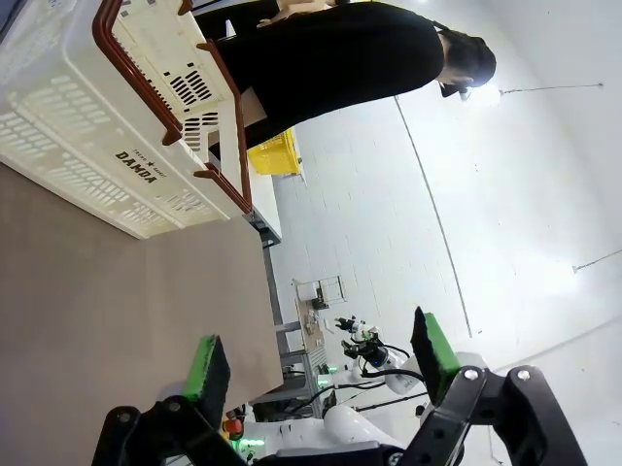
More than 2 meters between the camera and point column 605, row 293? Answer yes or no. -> Yes.
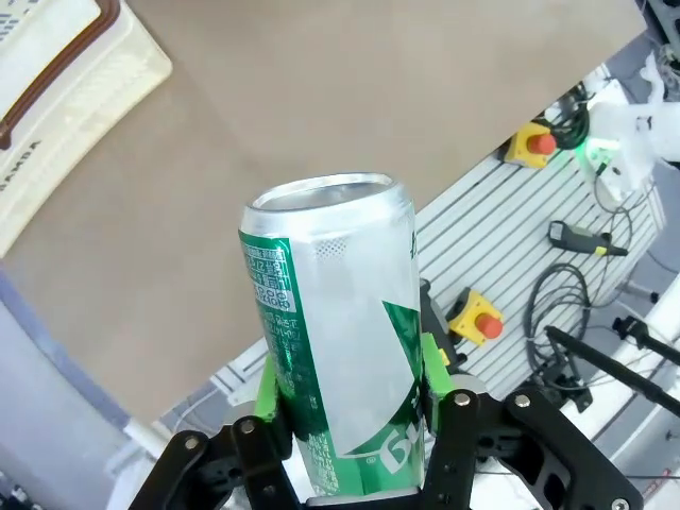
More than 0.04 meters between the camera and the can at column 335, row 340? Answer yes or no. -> Yes.
